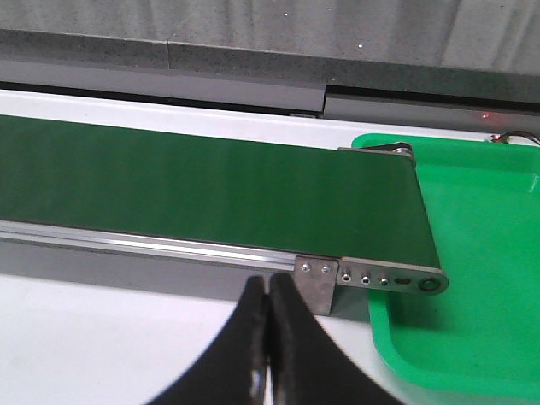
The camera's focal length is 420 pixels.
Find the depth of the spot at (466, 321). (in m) Maybe 0.365 metres.
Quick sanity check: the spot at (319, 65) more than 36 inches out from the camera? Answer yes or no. no
